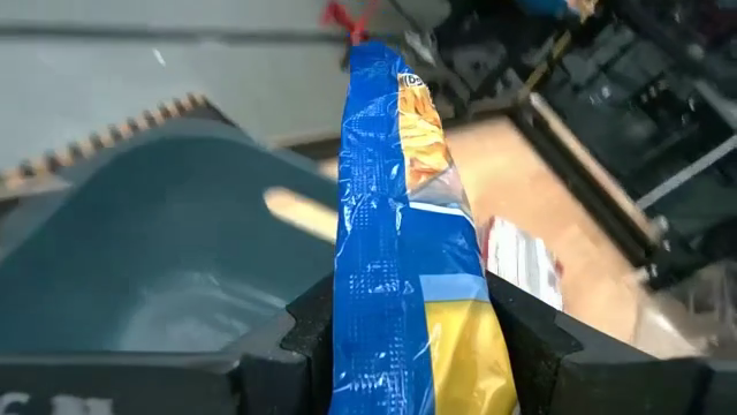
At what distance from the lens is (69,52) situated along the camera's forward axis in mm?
1297

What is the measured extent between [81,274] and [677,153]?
10.768 feet

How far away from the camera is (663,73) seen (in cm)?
263.1

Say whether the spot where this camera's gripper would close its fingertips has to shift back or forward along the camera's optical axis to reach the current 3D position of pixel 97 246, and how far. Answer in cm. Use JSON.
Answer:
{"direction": "forward", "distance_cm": 5.3}

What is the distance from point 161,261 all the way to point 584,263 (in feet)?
1.61

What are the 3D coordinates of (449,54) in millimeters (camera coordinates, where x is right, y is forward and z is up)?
(550, 2629, 1109)

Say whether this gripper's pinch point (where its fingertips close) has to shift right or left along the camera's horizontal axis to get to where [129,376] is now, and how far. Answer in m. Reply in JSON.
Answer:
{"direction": "left", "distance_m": 0.034}

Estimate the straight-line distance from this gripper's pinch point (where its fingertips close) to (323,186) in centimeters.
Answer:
9.9

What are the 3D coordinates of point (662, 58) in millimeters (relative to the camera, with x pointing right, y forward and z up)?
(2087, 2645, 1099)

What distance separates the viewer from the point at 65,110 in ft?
3.83

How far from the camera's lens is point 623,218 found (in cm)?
58.9

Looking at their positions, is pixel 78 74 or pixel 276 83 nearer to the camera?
pixel 78 74

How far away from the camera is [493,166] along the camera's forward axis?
0.52 metres

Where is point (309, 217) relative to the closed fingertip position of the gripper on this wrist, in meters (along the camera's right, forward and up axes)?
(-0.046, 0.102, 0.016)

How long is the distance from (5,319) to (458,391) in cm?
16.0

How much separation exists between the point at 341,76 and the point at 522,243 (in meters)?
1.86

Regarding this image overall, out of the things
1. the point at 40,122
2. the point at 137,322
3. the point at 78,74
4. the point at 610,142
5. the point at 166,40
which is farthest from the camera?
the point at 610,142

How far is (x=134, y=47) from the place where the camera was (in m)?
1.45

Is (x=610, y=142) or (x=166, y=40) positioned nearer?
(x=166, y=40)

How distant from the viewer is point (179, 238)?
0.666 feet

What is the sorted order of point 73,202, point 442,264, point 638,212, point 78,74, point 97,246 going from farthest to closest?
point 78,74, point 638,212, point 97,246, point 73,202, point 442,264

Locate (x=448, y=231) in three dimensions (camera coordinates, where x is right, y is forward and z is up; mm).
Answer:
(17, 81, -4)

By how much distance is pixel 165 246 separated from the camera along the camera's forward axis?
0.20m

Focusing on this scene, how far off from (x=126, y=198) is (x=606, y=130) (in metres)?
3.45

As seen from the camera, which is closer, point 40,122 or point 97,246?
point 97,246

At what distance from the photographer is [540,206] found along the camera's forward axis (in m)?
0.52
